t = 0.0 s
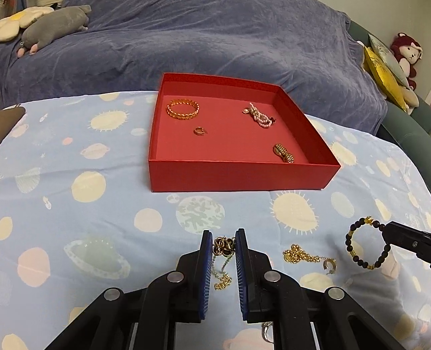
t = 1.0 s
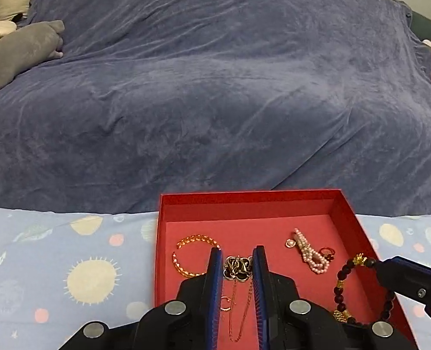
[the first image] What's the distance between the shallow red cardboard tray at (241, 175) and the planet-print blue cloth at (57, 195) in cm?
22.2

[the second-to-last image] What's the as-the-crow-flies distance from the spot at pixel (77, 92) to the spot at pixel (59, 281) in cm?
83.3

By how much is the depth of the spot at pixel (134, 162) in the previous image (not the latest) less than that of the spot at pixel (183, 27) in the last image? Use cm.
67.8

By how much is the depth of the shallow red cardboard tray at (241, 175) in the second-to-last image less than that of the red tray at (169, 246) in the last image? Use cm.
8.8

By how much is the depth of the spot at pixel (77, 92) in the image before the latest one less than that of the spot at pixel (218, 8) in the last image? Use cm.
24.3

